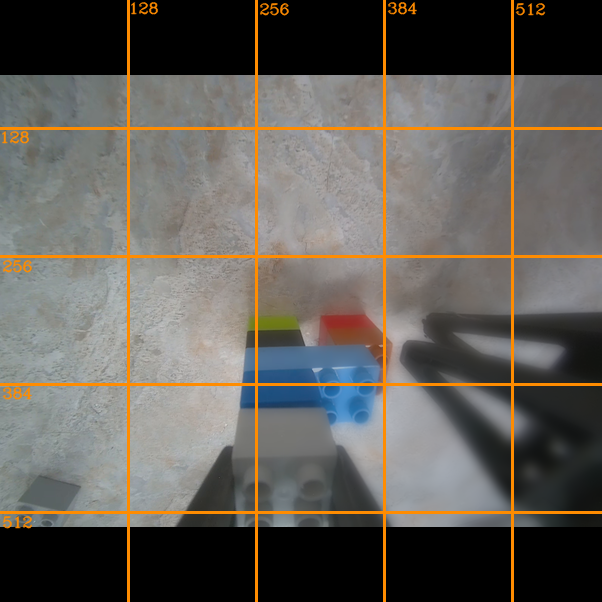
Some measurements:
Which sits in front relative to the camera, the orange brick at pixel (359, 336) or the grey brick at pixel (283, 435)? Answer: the grey brick
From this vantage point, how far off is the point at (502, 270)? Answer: 176 mm
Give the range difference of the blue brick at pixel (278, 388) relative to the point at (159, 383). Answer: -67 mm
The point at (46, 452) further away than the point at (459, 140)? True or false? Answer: true
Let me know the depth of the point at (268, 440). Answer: 75 mm
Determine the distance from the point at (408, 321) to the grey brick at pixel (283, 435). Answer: 130 mm
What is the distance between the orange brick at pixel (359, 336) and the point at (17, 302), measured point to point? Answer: 195 mm
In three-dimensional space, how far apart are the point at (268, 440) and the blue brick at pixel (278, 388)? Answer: 23 mm
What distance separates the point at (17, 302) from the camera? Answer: 133 mm
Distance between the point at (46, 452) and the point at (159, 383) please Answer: 104 mm
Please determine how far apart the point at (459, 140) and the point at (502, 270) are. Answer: 84 mm
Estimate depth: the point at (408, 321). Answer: 178 mm
